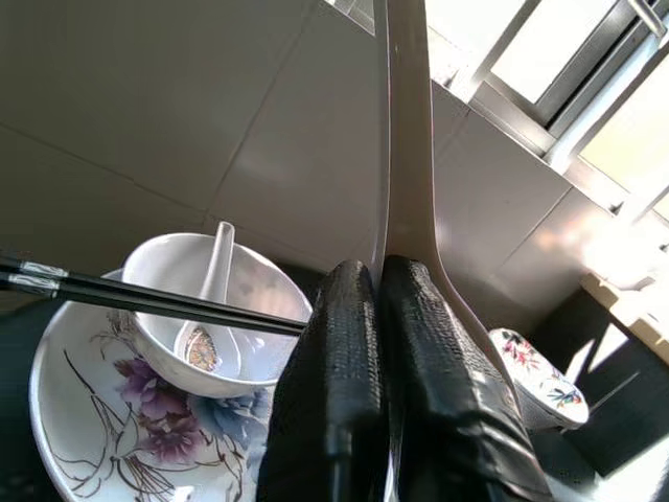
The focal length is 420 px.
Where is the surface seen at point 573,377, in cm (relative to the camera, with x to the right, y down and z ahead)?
(35.2, 19.2, 61.2)

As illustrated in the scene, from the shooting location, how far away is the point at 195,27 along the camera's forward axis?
348mm

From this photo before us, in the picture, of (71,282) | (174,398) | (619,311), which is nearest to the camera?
(71,282)

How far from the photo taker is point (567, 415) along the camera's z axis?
0.444 m

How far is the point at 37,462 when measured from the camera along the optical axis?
0.648 ft

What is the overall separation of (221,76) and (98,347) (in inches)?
9.80

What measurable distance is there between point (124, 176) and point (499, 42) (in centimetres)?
42.1

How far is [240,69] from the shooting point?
1.227ft

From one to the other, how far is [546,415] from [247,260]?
14.22 inches

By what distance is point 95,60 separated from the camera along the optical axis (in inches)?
13.63

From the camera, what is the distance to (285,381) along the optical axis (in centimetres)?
6.5

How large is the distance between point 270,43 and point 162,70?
95 mm

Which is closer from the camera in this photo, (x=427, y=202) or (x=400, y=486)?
(x=400, y=486)

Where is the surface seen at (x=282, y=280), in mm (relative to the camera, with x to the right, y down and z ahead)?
(-39, 28, 333)

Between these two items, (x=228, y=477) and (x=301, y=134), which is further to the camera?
(x=301, y=134)

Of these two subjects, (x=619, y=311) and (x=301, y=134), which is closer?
(x=301, y=134)

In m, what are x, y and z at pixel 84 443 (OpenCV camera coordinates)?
(-0.120, 0.095, 0.202)

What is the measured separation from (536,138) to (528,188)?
10.5cm

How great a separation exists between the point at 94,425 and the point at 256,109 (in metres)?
0.290

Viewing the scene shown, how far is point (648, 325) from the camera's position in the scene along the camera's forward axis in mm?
547

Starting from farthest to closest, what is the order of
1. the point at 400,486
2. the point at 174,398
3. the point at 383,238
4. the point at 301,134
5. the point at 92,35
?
the point at 301,134 > the point at 92,35 > the point at 174,398 > the point at 383,238 > the point at 400,486

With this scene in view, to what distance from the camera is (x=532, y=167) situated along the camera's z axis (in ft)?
1.664

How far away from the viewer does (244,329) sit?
0.935 feet
